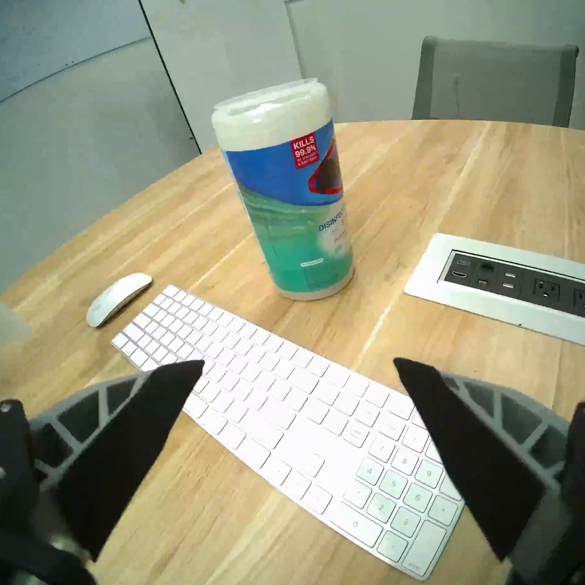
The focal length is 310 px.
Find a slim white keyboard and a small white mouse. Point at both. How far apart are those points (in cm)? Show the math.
Slim white keyboard: pixel (291, 398), depth ≈ 27.3 cm
Small white mouse: pixel (117, 299), depth ≈ 43.7 cm
Offset across the image ≈ 27.1 cm
Depth offset = 43.7 - 27.3 = 16.4 cm
Total distance = √(offset across the image² + depth offset²) = √(27.1² + 16.4²) = 31.7 cm
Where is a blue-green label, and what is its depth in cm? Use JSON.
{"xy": [288, 213], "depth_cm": 28.4}
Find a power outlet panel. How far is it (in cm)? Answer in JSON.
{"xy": [524, 294], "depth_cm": 30.1}
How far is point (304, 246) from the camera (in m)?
0.31
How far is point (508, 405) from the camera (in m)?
0.07
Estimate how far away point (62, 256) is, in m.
0.65
